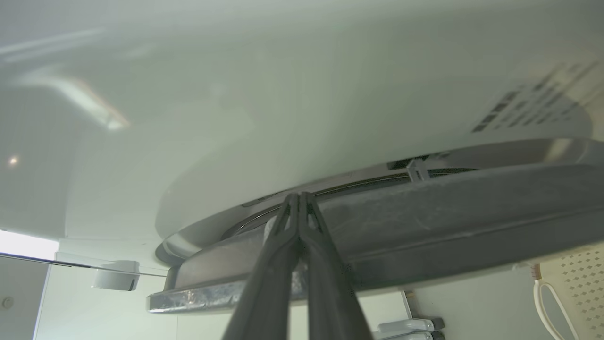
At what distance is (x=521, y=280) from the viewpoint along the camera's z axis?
0.547 meters

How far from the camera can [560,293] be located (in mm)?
362

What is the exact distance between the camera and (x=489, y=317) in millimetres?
655

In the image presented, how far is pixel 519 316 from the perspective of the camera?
555 mm

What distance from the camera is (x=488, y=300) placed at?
0.661 meters

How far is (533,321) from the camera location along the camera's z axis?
0.515 m

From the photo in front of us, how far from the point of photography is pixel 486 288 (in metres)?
0.665

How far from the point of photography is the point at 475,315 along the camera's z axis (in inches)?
28.10
